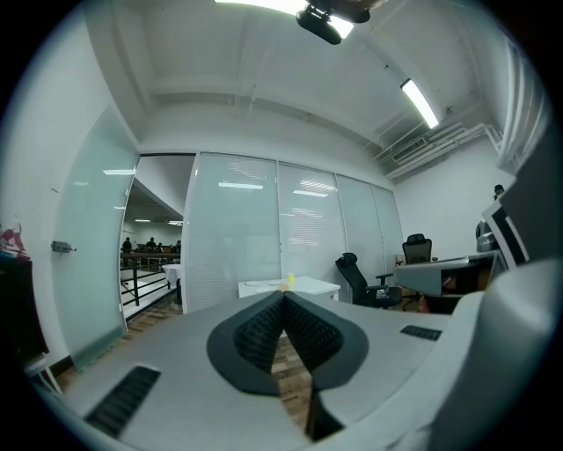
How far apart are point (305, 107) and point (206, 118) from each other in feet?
5.47

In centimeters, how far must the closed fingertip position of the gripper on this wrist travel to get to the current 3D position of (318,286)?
108.2

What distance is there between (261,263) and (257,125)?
2125mm

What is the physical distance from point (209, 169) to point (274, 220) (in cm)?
105.7

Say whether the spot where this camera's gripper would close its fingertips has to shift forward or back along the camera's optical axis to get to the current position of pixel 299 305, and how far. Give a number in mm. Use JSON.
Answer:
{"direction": "back", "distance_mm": 27}

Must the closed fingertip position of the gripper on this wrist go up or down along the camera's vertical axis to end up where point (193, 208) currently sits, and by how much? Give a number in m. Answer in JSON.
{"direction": "up", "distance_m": 0.222}

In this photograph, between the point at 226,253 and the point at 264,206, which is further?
the point at 264,206

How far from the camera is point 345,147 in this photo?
2526mm

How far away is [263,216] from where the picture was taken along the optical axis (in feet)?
5.20

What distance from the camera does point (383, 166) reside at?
304.9 centimetres

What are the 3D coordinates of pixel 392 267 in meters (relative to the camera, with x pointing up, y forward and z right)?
(-0.938, 2.239, 2.386)

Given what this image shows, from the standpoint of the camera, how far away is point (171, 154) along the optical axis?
137.5 centimetres

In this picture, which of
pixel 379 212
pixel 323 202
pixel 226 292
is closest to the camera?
pixel 226 292

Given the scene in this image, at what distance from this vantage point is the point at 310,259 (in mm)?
1659

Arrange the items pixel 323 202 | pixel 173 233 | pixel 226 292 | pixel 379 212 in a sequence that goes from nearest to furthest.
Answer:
pixel 226 292
pixel 323 202
pixel 379 212
pixel 173 233

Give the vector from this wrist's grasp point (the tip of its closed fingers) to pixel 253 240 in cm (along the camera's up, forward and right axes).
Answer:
(-13.9, 137.8, -31.1)

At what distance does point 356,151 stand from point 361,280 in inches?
111.20

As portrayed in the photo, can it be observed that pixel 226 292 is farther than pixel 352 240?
No

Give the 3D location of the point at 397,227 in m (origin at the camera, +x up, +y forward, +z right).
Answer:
(-0.109, 2.584, 2.813)

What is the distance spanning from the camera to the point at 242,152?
167.6cm

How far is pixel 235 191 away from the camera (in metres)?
1.54

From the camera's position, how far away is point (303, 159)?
201.3 centimetres

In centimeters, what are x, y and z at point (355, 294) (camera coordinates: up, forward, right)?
(-85.3, 134.2, 89.9)

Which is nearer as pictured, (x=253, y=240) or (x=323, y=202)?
(x=253, y=240)

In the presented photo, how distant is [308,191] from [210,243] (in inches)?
57.54

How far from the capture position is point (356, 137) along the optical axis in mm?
2632

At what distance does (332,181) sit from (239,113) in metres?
1.98
